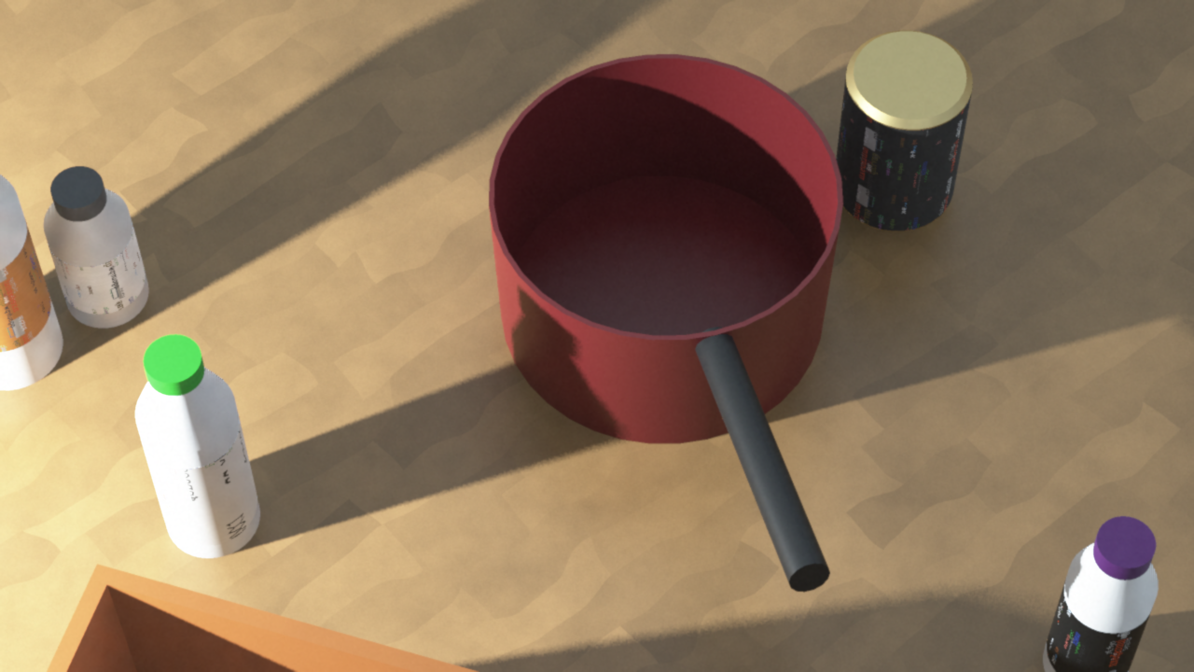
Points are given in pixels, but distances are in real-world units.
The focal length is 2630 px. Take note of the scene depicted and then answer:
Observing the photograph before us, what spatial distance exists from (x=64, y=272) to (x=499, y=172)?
262 mm

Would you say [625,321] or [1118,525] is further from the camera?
[625,321]

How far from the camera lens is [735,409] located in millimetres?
1393

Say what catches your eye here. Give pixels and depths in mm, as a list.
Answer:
- can [902, 129]: 1518 mm
- pot [671, 249]: 1596 mm

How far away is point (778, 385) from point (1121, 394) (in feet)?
0.672

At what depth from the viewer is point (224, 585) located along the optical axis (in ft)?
4.844

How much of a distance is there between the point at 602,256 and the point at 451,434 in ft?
0.497

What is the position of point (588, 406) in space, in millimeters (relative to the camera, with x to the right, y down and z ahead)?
(-5, 40, 1510)

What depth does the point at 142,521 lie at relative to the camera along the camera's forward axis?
4.919 feet

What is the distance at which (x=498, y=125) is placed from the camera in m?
1.654

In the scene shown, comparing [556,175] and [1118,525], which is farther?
[556,175]

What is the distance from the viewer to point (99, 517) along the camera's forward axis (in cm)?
150.1

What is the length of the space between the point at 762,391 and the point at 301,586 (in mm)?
285

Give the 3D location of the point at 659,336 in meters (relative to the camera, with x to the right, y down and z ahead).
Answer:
(0.034, 0.000, 1.429)

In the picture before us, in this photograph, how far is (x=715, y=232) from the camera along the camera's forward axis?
5.258 ft

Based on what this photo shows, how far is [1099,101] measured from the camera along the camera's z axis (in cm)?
166.2

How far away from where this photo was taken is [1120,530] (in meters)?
1.336
